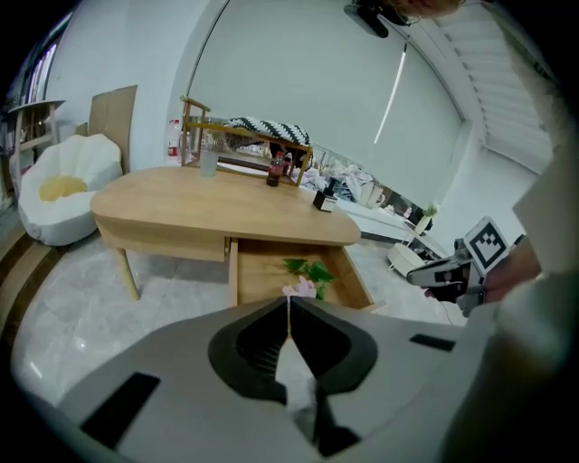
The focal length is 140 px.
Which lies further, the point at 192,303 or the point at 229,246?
the point at 192,303

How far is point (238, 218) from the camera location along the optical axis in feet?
1.06

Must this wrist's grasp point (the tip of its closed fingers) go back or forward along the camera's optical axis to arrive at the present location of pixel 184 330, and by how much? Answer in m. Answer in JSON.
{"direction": "back", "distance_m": 0.058}

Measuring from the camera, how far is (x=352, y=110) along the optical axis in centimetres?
92.7

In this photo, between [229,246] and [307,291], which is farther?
[229,246]

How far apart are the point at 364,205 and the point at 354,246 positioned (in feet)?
1.46

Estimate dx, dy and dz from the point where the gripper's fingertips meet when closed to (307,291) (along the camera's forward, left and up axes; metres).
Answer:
(0.176, -0.032, -0.081)

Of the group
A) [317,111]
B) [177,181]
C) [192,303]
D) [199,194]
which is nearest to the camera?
[199,194]

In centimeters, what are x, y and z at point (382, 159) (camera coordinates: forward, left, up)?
(123.7, -102.3, 78.4)

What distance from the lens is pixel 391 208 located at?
5.197 ft

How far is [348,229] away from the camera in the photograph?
1.568 feet

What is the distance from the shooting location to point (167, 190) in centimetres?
33.3

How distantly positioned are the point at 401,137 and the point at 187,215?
198.3 centimetres

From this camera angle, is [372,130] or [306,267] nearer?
[306,267]

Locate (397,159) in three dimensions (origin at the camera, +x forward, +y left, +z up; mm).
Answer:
(1252, -1272, 838)

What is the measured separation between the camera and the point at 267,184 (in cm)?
63.2

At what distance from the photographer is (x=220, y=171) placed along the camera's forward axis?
2.059 ft

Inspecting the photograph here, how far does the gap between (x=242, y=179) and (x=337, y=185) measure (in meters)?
1.01

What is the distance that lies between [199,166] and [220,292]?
644mm

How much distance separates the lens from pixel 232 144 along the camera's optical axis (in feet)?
2.64

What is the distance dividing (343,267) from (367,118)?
4.688 ft

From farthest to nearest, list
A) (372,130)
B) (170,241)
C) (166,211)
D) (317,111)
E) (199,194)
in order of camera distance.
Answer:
(372,130), (317,111), (199,194), (170,241), (166,211)

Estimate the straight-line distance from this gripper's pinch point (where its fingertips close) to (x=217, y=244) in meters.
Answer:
0.28

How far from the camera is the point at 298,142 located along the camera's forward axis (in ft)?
2.06

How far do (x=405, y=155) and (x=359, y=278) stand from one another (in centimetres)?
181.5

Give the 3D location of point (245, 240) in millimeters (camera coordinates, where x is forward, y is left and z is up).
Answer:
(417, 136, -29)

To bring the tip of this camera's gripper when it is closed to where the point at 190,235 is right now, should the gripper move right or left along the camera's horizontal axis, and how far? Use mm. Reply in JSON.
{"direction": "left", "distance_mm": 243}
